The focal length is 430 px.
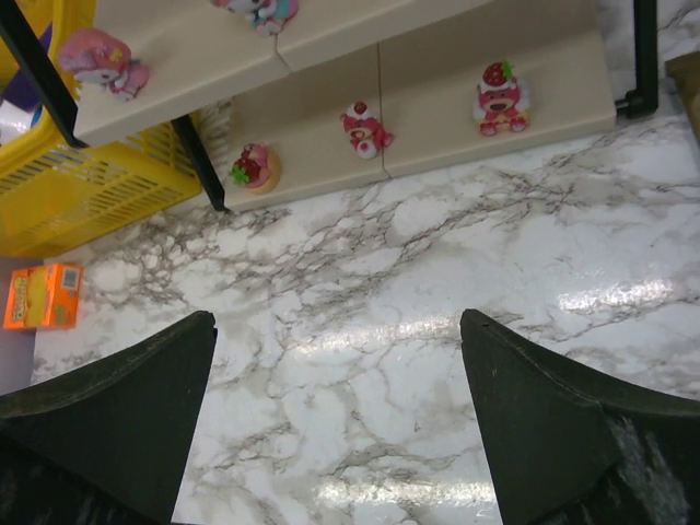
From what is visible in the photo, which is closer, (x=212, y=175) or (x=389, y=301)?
(x=389, y=301)

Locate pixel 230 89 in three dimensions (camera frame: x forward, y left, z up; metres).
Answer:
(0.335, 0.096, 0.138)

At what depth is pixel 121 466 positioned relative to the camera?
3.51 inches

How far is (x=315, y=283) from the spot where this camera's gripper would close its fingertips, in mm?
377

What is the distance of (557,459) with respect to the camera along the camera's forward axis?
8.0 centimetres

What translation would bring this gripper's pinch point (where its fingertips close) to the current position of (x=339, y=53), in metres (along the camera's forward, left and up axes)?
(0.151, 0.003, 0.168)

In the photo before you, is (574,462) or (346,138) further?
(346,138)

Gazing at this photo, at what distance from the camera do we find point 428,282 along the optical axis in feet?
1.52

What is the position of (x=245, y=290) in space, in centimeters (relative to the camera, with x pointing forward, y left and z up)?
(56.9, 14.2, -3.4)

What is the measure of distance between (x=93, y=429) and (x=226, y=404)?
1.649ft

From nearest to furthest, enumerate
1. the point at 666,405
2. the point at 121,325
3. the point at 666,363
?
1. the point at 666,405
2. the point at 666,363
3. the point at 121,325

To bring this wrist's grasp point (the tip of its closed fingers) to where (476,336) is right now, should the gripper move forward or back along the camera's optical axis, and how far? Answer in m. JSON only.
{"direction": "back", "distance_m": 0.019}

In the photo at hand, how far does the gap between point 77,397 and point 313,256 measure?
0.46m

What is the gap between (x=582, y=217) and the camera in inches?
16.07

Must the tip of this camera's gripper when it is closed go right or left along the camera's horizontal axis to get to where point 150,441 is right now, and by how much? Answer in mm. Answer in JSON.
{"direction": "left", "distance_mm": 42}

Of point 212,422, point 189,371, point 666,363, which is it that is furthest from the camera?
point 212,422

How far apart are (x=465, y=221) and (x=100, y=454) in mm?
420

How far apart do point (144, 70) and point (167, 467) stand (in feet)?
1.17

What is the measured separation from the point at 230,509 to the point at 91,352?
0.35 metres

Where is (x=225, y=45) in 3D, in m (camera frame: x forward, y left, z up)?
(0.330, 0.098, 0.170)

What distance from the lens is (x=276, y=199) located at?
1.815 feet

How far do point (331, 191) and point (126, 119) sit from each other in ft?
0.78

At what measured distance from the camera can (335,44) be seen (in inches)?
11.52

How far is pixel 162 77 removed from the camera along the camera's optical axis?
357mm

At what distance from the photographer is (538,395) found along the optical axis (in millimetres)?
88

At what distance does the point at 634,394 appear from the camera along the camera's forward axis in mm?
77

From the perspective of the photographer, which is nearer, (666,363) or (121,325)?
(666,363)
